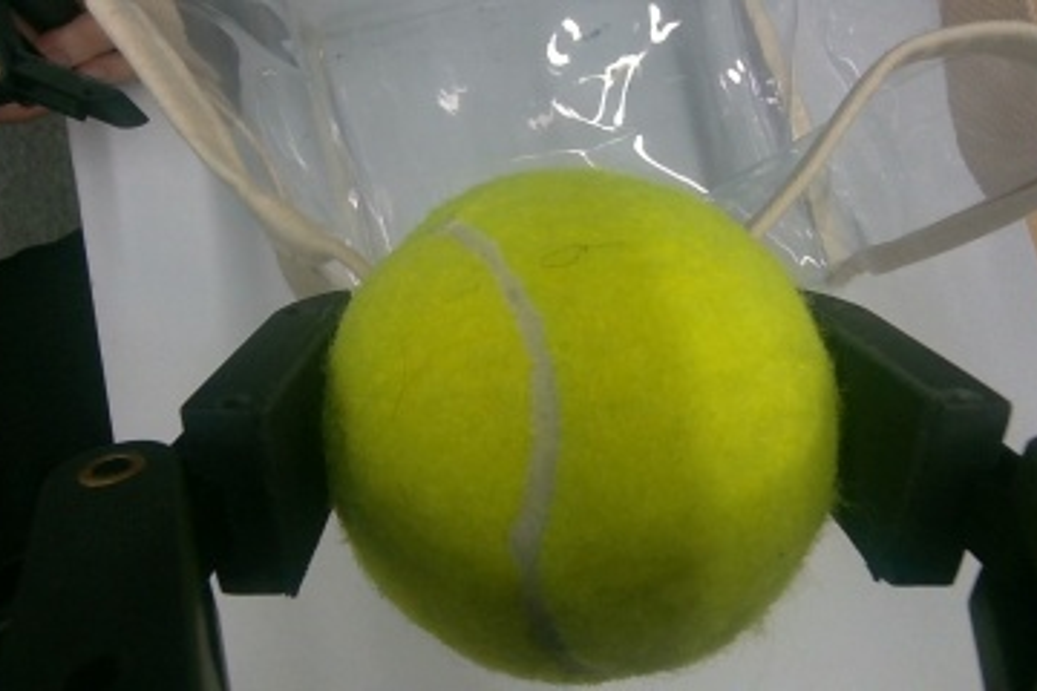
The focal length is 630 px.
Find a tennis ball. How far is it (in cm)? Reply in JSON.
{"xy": [577, 424], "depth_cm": 6.7}
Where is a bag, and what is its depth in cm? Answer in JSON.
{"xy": [880, 125], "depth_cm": 33.3}
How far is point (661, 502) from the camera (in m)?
0.07
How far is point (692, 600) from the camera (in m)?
0.07
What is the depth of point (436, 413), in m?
0.07
